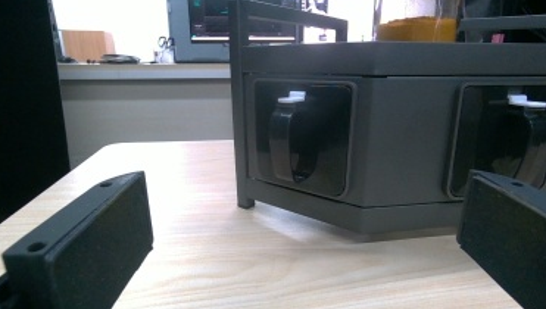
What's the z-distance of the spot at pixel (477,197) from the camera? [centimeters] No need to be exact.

around 9 centimeters

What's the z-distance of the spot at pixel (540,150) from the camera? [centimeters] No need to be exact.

around 21 centimeters

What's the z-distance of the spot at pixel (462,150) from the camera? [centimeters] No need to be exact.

around 22 centimeters

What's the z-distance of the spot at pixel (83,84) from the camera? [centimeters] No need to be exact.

around 144 centimeters

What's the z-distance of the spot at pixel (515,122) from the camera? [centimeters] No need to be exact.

around 21 centimeters

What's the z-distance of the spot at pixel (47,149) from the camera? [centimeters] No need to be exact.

around 123 centimeters

